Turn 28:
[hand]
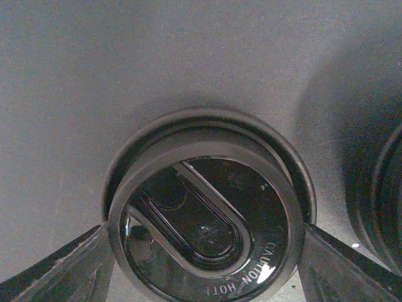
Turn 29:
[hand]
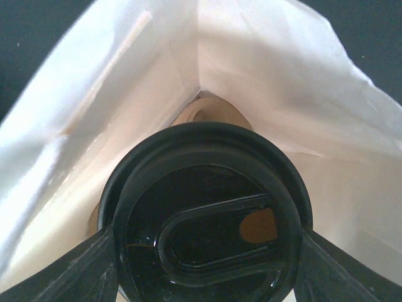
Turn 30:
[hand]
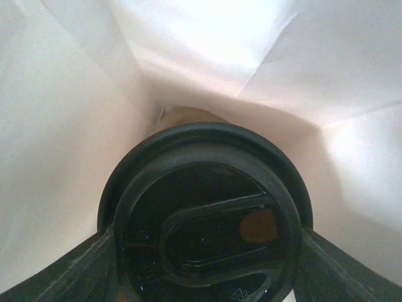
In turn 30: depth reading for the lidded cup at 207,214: 3.5 inches.
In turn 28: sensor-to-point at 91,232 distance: 3.3 inches.
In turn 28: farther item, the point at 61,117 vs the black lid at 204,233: The point at 61,117.
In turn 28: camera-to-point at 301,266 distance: 3.5 inches.
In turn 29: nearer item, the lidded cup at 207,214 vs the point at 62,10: The lidded cup at 207,214.
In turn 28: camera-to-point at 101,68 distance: 4.3 inches.
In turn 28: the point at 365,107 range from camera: 4.2 inches.
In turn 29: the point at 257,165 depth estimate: 3.3 inches.
